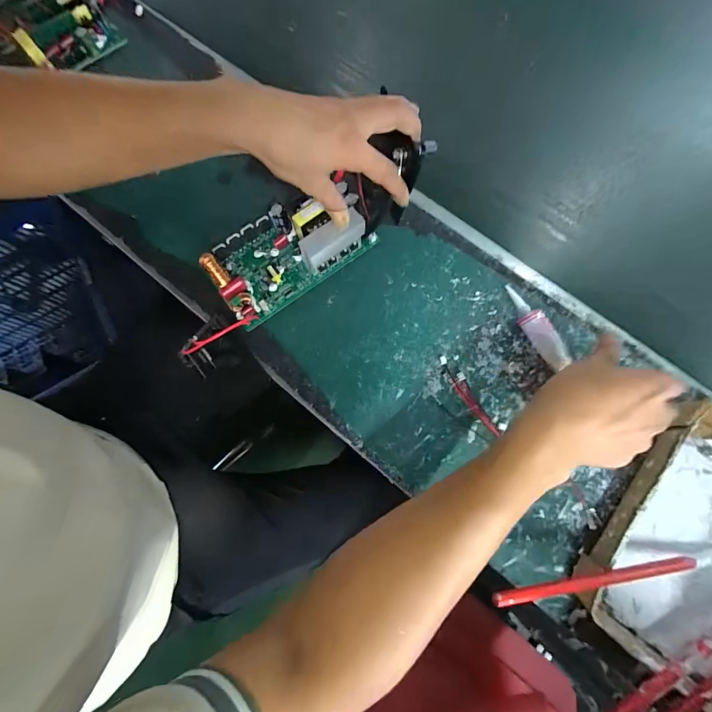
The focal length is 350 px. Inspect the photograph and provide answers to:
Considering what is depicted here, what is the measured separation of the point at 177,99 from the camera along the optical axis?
0.256 metres

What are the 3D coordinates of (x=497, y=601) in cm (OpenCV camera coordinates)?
(10.8, 18.7, 26.7)

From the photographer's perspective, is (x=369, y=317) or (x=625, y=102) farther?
(x=625, y=102)

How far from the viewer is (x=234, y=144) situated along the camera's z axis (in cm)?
27.4

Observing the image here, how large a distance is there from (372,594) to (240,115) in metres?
0.349

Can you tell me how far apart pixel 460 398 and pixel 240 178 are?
1.223 ft

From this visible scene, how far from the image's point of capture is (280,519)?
520 mm

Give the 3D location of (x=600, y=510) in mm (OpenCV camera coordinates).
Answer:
(247, 156, 352)

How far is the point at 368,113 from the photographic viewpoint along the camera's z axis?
0.977ft

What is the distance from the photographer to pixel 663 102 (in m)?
0.865

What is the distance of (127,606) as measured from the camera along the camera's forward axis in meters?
0.290

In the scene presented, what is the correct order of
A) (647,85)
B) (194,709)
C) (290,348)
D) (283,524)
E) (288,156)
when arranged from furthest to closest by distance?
(647,85) → (283,524) → (290,348) → (288,156) → (194,709)

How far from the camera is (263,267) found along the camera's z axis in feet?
1.367

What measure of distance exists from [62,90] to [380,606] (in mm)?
426

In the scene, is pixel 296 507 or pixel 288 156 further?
pixel 296 507

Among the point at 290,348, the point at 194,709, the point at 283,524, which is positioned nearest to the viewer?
the point at 194,709

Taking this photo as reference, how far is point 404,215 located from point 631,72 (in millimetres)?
906

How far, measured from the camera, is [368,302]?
1.332 feet

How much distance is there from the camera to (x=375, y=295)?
407 millimetres

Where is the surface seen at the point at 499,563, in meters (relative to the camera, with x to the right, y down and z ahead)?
(0.141, 0.203, 0.342)

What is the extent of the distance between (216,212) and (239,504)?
0.410m

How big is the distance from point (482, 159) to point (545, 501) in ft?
3.980
